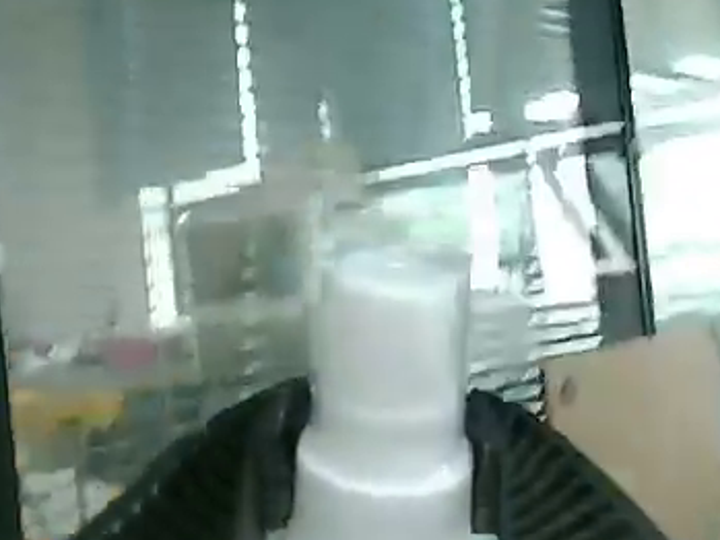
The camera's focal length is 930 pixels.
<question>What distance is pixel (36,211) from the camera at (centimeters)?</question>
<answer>The camera is 62.4 centimeters from pixel (36,211).</answer>
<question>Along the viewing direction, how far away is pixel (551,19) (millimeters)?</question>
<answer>Maybe 1025 millimeters.</answer>
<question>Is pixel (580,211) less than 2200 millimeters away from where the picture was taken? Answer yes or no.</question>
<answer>Yes</answer>
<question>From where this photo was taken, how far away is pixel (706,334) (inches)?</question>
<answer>It's roughly 49.6 inches from the lens.</answer>
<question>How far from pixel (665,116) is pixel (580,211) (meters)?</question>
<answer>Around 0.254 meters, point to point.</answer>
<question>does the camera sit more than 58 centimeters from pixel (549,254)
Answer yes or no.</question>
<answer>Yes</answer>
